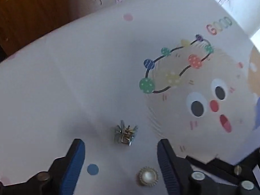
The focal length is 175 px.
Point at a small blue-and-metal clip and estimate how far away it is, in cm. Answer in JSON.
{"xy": [125, 134], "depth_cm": 16.9}
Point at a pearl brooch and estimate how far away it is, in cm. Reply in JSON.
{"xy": [148, 176], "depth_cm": 16.3}
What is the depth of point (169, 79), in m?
0.20
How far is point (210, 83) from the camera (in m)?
0.21
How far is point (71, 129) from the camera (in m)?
0.17
